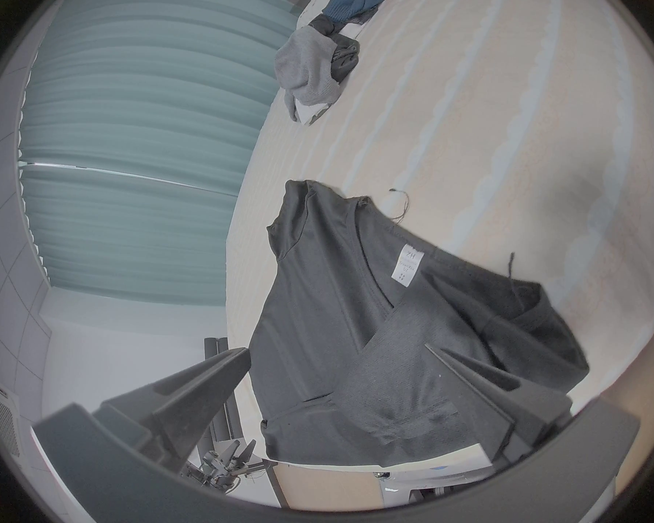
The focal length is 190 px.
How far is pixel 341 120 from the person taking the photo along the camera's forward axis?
0.258 m

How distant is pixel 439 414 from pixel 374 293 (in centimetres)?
11.2

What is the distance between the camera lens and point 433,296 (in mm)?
119

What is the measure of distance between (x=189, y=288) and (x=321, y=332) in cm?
242.9

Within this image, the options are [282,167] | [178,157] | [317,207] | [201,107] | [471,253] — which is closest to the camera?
[471,253]

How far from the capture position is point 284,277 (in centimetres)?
34.5

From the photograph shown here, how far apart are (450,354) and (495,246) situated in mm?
78

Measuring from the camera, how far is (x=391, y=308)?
154 mm

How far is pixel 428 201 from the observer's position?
14.3cm

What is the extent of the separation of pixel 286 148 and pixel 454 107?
456mm

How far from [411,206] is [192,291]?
2.611 m

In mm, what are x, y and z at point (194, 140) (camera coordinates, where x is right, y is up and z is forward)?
(-981, 874, 1052)

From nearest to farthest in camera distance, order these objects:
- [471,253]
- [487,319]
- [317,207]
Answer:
[487,319] < [471,253] < [317,207]

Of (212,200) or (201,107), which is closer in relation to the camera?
(201,107)

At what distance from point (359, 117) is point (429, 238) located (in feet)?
0.675

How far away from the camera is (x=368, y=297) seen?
0.176 metres

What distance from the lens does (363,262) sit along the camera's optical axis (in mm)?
185

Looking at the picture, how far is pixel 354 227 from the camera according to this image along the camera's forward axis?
192 millimetres

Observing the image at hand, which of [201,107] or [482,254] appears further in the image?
[201,107]

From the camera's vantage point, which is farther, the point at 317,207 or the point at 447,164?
the point at 317,207

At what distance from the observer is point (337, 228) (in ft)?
0.711

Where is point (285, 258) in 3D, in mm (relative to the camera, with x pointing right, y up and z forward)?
(-77, 4, 344)

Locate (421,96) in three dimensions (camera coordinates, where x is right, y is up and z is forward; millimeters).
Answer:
(100, 174, 144)
